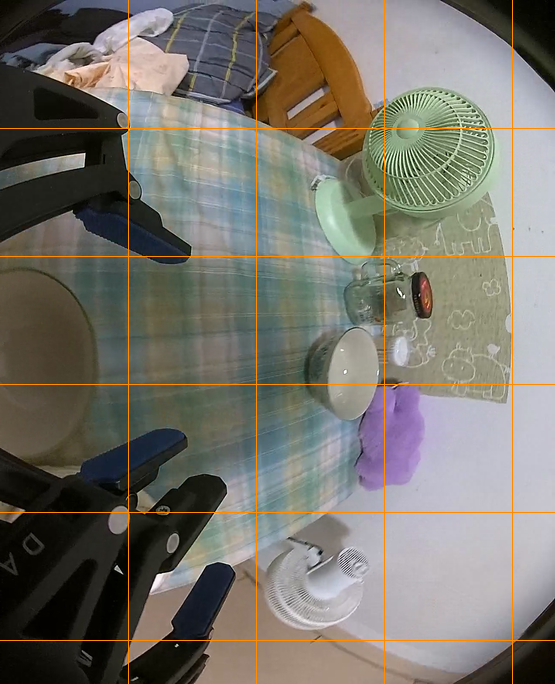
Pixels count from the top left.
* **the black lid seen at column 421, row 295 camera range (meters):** 0.317
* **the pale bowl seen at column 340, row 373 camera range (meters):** 0.377
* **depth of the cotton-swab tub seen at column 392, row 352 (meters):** 0.409
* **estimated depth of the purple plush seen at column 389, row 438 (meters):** 0.415
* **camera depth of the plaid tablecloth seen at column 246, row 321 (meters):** 0.311
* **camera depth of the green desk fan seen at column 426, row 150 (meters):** 0.186
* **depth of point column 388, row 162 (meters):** 0.237
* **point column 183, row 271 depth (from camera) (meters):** 0.265
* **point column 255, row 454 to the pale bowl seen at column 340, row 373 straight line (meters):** 0.171
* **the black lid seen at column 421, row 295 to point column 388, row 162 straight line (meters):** 0.189
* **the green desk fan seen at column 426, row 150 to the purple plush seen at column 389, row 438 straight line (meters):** 0.456
